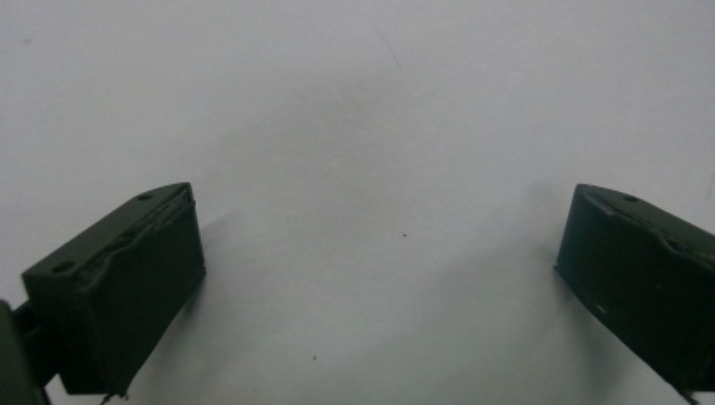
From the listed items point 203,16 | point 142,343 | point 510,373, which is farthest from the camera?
point 203,16

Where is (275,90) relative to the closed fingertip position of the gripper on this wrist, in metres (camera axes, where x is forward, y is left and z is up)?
(0.006, 0.036, 0.038)

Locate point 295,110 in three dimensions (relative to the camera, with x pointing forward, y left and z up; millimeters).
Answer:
(115, 19, 29)

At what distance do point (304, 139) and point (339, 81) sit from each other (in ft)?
0.079

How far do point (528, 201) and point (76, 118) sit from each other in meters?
0.139

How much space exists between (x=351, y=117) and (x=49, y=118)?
0.094 metres

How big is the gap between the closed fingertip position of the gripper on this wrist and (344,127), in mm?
29

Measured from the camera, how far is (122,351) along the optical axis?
60 millimetres

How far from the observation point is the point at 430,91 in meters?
0.118

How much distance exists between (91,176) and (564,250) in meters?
0.129

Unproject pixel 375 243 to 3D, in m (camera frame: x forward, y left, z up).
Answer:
(0.099, -0.005, -0.011)

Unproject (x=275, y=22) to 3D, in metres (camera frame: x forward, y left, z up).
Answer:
(0.129, 0.029, 0.064)

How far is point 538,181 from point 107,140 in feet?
0.424

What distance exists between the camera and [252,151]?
109 millimetres

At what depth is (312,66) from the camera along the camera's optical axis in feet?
0.399

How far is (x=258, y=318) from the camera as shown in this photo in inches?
3.60

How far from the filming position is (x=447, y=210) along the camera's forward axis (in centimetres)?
10.3

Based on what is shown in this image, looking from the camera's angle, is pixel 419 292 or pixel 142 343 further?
pixel 419 292

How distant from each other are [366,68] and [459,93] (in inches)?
1.24

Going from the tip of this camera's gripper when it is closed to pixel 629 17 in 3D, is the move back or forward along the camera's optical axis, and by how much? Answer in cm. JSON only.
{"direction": "forward", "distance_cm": 2.0}

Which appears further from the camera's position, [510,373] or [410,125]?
[410,125]

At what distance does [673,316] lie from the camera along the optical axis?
0.201ft

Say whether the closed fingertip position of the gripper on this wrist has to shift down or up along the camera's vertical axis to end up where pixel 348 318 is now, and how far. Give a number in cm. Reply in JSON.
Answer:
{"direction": "down", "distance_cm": 2.7}

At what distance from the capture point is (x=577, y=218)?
0.263 ft

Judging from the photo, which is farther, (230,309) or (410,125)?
(410,125)

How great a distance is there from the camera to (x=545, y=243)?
0.325ft

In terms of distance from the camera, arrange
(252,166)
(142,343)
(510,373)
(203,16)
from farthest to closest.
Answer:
(203,16), (252,166), (510,373), (142,343)
